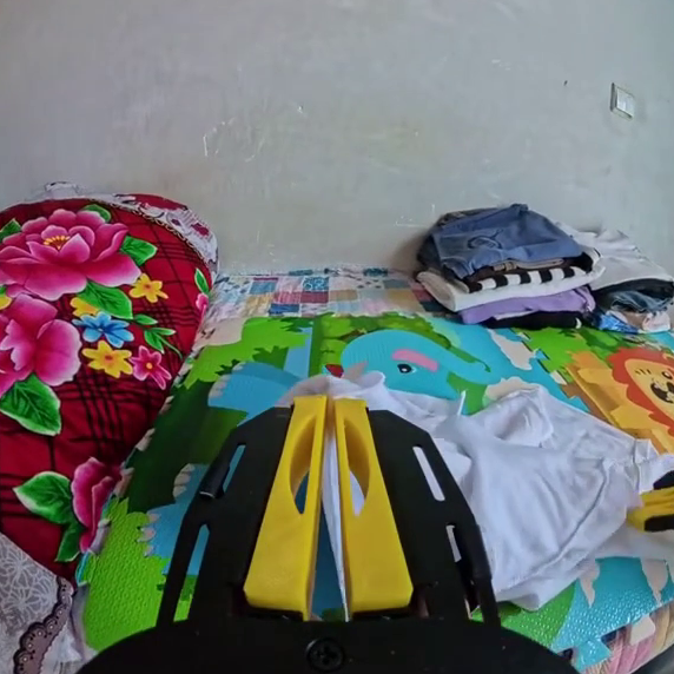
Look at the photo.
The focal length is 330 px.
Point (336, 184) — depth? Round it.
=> 83cm.
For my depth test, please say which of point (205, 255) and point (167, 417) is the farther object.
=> Point (205, 255).
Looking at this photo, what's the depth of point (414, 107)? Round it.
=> 73cm.
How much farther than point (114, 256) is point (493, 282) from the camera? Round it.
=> 14cm.
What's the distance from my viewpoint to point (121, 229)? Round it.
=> 56cm.
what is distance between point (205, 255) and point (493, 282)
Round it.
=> 64cm.
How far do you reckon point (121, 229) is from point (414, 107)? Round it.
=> 72cm.
